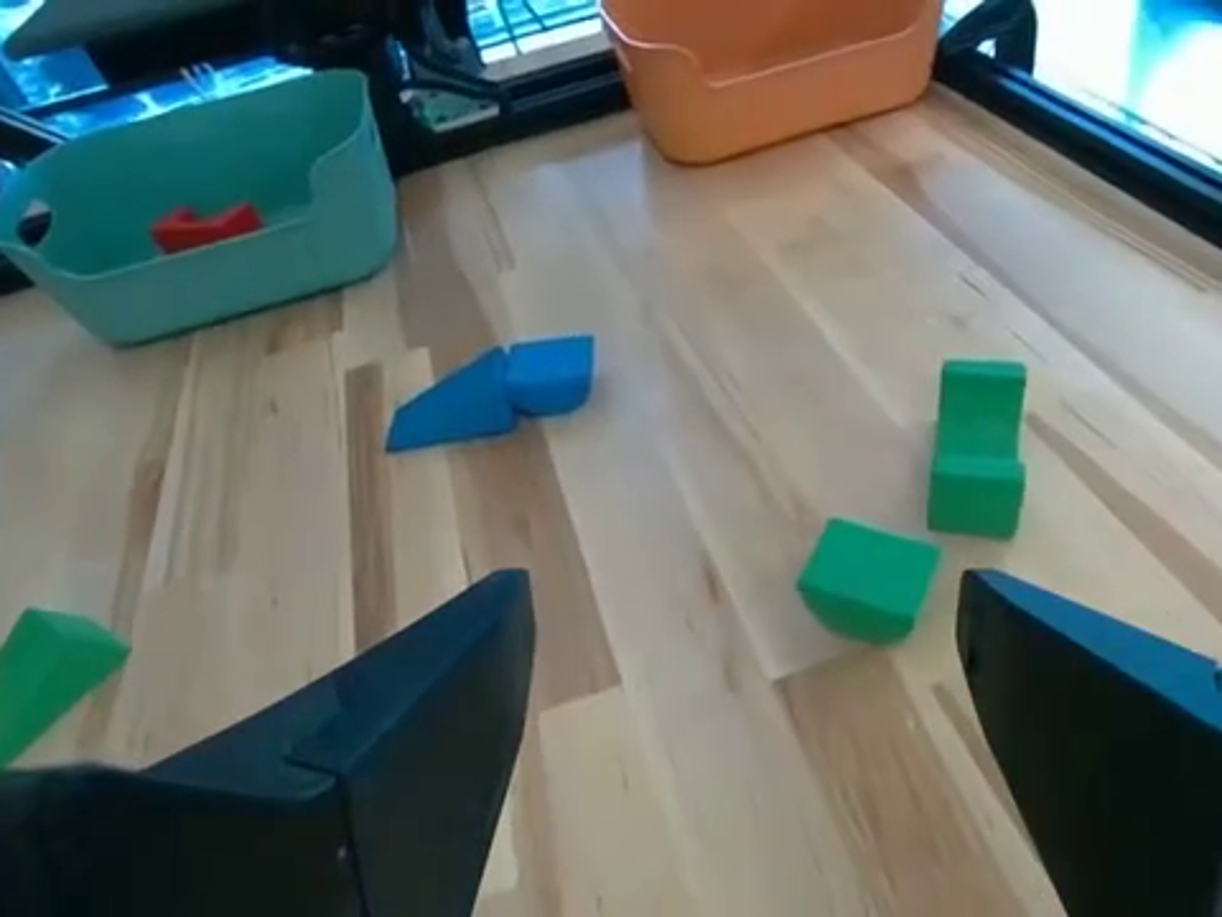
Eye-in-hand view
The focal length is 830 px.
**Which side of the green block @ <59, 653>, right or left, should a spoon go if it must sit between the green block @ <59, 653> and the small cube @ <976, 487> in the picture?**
right

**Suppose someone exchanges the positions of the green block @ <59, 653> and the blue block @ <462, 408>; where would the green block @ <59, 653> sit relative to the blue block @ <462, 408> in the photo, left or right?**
right

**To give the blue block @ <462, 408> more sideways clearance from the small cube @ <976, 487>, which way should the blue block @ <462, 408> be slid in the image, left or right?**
left

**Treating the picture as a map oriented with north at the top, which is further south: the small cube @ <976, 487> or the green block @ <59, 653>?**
the green block

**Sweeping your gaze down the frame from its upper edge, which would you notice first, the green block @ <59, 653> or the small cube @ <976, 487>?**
the small cube

